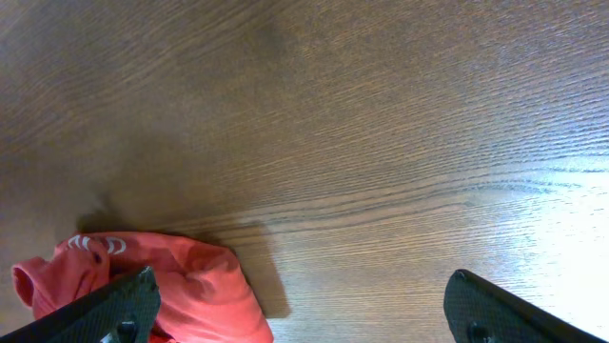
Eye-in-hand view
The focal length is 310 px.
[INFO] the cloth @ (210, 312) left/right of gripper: left
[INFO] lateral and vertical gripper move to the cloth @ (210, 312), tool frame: left by 8.3 centimetres, down by 16.2 centimetres
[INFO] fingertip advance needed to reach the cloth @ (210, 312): 12.8 centimetres
